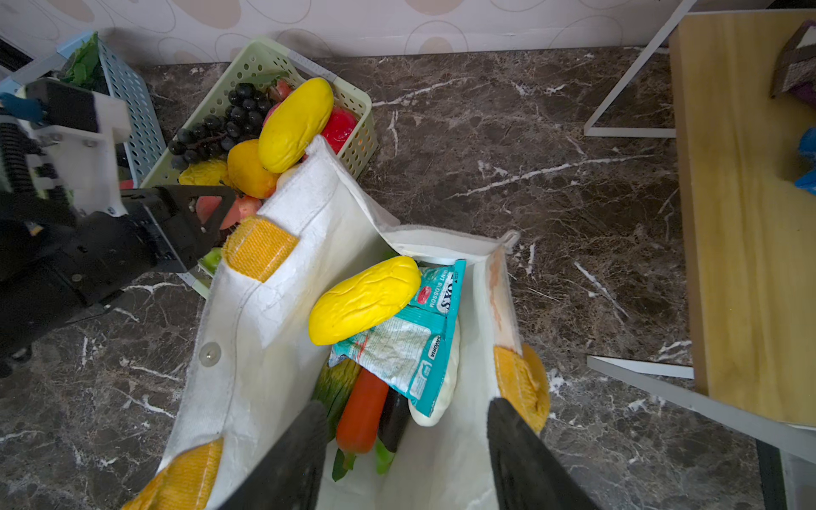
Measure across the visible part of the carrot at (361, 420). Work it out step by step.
Actual span: about 3.9 cm
Endpoints: (342, 413), (378, 426)
Apparent span = sqrt((378 - 342)^2 + (426 - 413)^2) = 38 px
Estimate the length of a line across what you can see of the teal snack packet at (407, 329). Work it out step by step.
Actual span: about 11.5 cm
Endpoints: (381, 379), (441, 267)
Apparent span = sqrt((441 - 381)^2 + (379 - 267)^2) = 127 px
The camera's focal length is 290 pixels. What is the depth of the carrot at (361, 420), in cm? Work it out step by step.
Depth = focal length * actual span / apparent span = 290 * 3.9 / 38 = 29.8 cm
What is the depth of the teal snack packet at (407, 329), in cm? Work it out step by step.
Depth = focal length * actual span / apparent span = 290 * 11.5 / 127 = 26.3 cm
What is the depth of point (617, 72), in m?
0.405
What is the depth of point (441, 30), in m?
0.431
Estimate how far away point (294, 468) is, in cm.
7.0
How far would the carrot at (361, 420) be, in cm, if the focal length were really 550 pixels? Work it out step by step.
Depth = focal length * actual span / apparent span = 550 * 3.9 / 38 = 56.4 cm
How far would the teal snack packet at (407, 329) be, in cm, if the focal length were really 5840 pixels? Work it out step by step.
Depth = focal length * actual span / apparent span = 5840 * 11.5 / 127 = 528.8 cm
